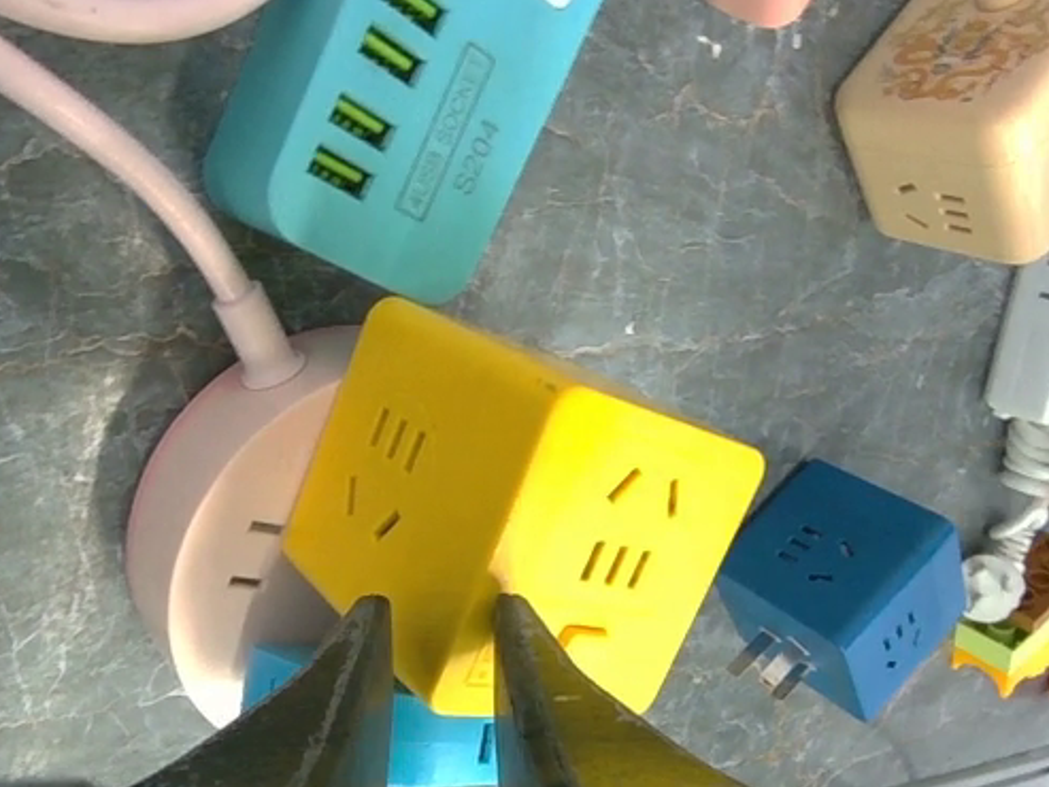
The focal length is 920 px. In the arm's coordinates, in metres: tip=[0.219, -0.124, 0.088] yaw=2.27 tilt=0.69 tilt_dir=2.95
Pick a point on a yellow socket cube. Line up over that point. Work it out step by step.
Yellow socket cube: pixel (501, 477)
Going straight down, the gripper lands at: (434, 612)
Error right in the picture: about 0.011 m
Error up in the picture: about 0.023 m
Picture right, in the arm's axes = (cos(yaw), sin(yaw)) = (cos(2.27), sin(2.27)) = (-0.644, 0.765)
Picture up, in the arm's axes = (-sin(yaw), cos(yaw)) = (-0.765, -0.644)
Move = error right * picture right + error up * picture up = 0.011 * (-0.644, 0.765) + 0.023 * (-0.765, -0.644) = (-0.025, -0.006) m
Target = tip + move = (0.219, -0.124) + (-0.025, -0.006) = (0.194, -0.130) m
Distance to move = sqrt((-0.025)^2 + (-0.006)^2) = 0.026 m
Lined up already (within 0.02 m)? 0.026 >= 0.02, so no
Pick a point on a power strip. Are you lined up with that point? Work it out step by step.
Power strip: pixel (401, 81)
Going straight down, the gripper lands at: (434, 612)
Error right in the picture: about 0.025 m, ignoring height (the point only appears left of the landing spot because of the viewpoint)
Error up in the picture: about 0.077 m
Picture right, in the arm's axes = (cos(yaw), sin(yaw)) = (cos(2.27), sin(2.27)) = (-0.644, 0.765)
Picture up, in the arm's axes = (-sin(yaw), cos(yaw)) = (-0.765, -0.644)
Move = error right * picture right + error up * picture up = 0.025 * (-0.644, 0.765) + 0.077 * (-0.765, -0.644) = (-0.075, -0.030) m
Target = tip + move = (0.219, -0.124) + (-0.075, -0.030) = (0.144, -0.154) m
Distance to move = sqrt((-0.075)^2 + (-0.030)^2) = 0.081 m
Lined up (within 0.02 m)? 0.081 >= 0.02, so no
